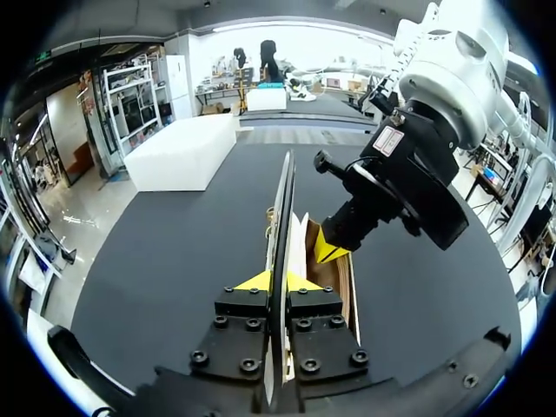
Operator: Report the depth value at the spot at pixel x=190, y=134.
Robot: 52.8 centimetres
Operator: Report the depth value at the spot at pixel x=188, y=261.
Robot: 34.5 centimetres
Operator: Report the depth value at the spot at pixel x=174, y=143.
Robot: 47.7 centimetres
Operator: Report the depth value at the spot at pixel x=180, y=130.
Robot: 58.2 centimetres
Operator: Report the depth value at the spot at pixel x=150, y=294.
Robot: 27.8 centimetres
